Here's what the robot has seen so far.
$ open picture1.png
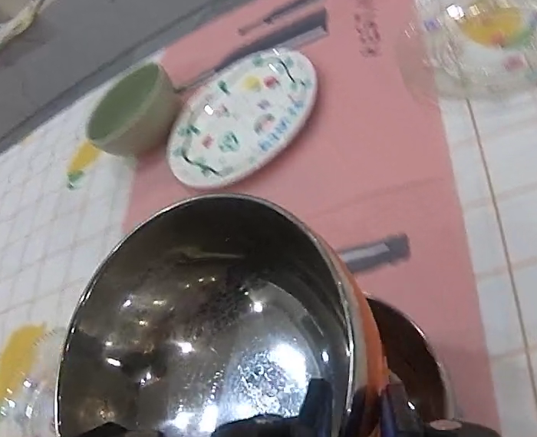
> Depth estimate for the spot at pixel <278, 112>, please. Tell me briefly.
That's 452 millimetres.
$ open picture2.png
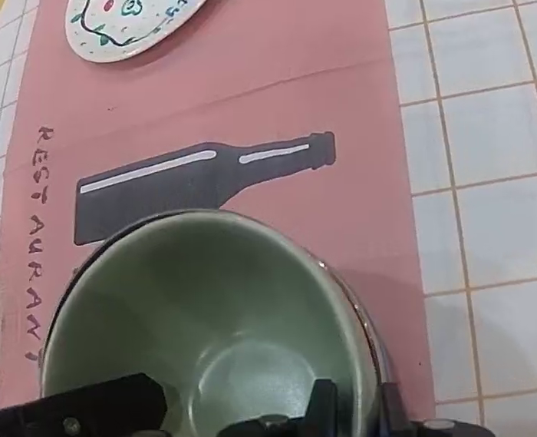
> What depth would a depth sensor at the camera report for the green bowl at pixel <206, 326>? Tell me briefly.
The camera is 163 millimetres from the green bowl at pixel <206, 326>.
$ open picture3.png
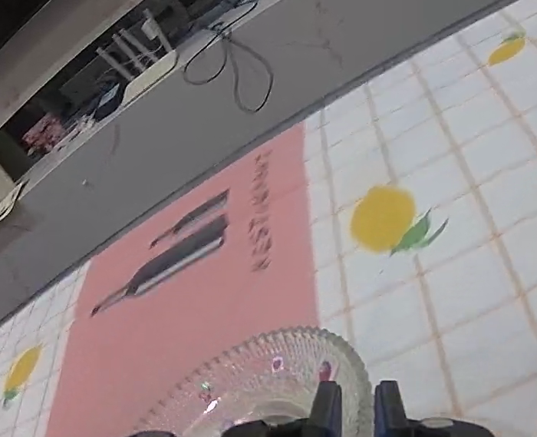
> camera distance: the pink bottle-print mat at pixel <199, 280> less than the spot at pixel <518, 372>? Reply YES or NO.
NO
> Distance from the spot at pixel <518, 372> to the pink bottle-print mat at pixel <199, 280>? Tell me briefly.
About 276 millimetres apart.
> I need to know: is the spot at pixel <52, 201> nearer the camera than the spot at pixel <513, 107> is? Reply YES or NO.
NO
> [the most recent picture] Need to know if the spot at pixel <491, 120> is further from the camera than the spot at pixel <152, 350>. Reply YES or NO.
NO
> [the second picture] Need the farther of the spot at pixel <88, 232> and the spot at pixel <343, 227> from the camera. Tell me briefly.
I'd go with the spot at pixel <88, 232>.
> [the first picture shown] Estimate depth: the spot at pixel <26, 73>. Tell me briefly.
The depth is 1775 millimetres.
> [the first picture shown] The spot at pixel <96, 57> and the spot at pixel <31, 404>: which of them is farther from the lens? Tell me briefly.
The spot at pixel <96, 57>, by depth.
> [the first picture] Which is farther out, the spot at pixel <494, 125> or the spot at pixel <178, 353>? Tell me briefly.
That's the spot at pixel <494, 125>.
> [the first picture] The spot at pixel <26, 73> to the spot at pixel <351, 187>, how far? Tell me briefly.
It comes to 1716 millimetres.
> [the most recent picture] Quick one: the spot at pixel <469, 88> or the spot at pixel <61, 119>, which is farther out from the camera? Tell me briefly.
It's the spot at pixel <61, 119>.
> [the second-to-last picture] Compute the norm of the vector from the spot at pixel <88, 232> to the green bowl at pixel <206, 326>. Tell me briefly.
I'd say 199 millimetres.
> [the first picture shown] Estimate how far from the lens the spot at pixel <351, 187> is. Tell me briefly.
Close to 372 millimetres.
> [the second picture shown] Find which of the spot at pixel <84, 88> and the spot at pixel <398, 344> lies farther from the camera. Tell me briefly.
The farther one is the spot at pixel <84, 88>.
